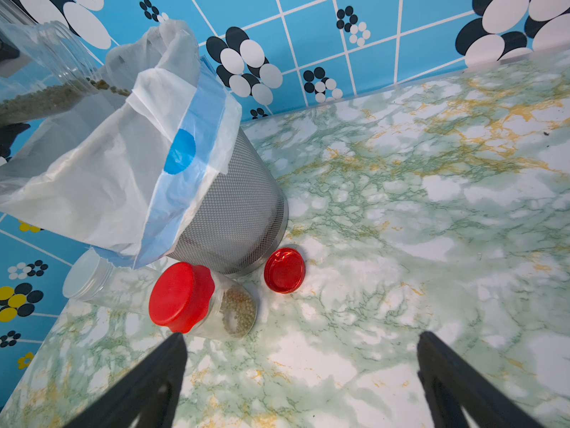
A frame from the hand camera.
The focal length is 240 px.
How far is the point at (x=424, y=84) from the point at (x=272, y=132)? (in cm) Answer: 32
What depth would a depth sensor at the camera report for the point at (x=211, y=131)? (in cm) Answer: 19
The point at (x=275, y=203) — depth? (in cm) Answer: 39
